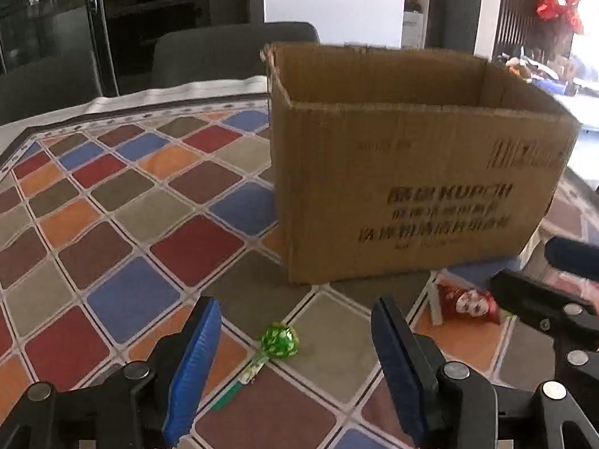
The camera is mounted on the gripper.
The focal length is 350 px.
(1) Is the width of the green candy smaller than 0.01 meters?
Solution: No.
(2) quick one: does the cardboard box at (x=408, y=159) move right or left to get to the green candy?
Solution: Left.
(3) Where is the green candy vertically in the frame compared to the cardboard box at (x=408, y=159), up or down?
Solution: Down.
